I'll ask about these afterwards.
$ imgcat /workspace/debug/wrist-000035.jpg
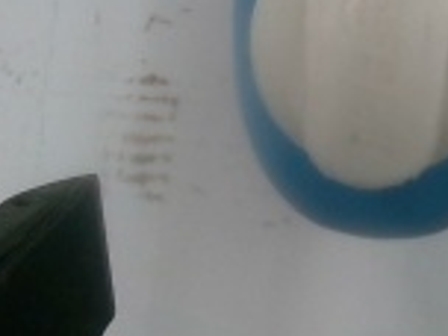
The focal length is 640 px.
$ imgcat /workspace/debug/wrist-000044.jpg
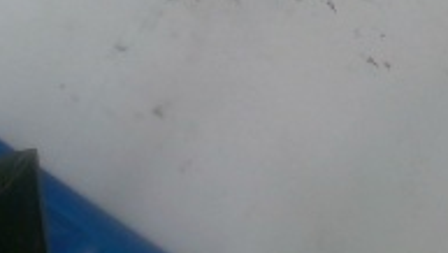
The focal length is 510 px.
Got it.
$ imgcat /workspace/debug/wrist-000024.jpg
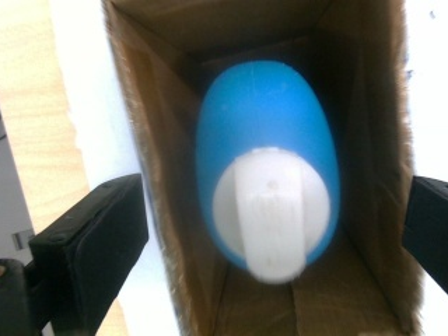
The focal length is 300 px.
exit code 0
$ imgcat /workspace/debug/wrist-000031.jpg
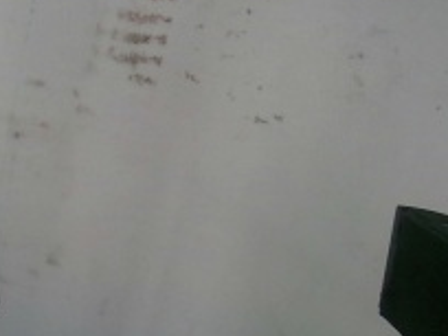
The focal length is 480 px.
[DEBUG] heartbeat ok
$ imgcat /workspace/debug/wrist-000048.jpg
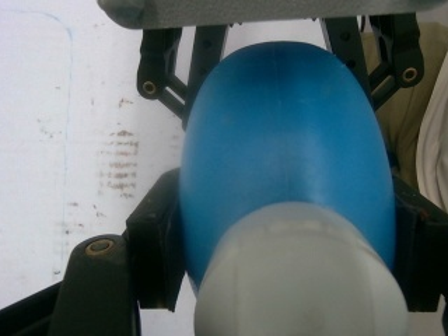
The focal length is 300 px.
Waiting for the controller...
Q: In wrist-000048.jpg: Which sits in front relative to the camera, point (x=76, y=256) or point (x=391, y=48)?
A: Closer: point (x=76, y=256)
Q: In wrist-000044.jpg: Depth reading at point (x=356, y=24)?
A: Approximately 32.7 cm.
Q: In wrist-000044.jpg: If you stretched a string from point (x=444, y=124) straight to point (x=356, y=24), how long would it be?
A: About 8.7 cm, straight-line.
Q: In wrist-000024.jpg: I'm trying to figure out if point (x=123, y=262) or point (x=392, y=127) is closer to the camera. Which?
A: Point (x=123, y=262) is closer to the camera.
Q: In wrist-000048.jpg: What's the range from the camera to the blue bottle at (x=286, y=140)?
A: The depth is 6.6 cm.
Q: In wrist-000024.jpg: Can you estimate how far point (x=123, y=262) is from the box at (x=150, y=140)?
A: That's roughly 5.1 cm.
